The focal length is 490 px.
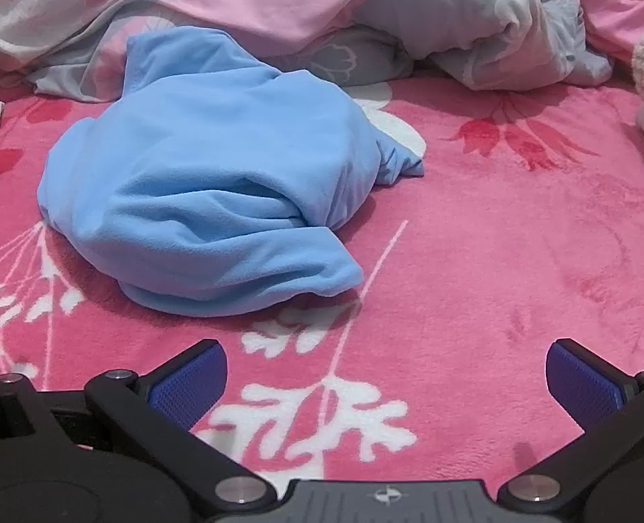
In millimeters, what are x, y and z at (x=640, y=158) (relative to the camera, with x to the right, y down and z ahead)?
(302, -95, 403)

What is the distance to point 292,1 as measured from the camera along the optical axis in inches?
15.70

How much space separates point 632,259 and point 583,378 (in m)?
0.227

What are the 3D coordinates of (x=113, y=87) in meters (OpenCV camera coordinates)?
(-0.204, -0.161, 0.432)

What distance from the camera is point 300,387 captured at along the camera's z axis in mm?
199

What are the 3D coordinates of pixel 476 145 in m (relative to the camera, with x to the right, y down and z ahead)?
(0.127, -0.096, 0.394)

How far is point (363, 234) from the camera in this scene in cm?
28.7

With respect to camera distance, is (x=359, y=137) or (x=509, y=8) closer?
(x=359, y=137)

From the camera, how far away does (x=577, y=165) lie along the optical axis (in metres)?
0.381

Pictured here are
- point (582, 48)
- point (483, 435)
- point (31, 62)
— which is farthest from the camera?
point (582, 48)

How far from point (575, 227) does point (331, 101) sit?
18.2 cm

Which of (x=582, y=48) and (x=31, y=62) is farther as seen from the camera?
(x=582, y=48)

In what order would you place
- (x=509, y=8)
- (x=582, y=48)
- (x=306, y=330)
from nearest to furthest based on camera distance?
(x=306, y=330), (x=509, y=8), (x=582, y=48)

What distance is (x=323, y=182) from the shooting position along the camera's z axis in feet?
0.786

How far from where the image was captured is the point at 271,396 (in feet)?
0.639

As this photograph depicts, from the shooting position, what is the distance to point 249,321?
0.743 ft

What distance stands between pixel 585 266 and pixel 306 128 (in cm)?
18.6

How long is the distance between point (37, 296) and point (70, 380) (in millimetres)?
64

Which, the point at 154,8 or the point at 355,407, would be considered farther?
the point at 154,8

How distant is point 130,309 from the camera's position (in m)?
0.225

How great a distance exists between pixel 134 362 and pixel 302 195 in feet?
0.346

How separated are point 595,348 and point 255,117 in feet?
0.742

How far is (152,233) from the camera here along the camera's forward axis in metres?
0.200
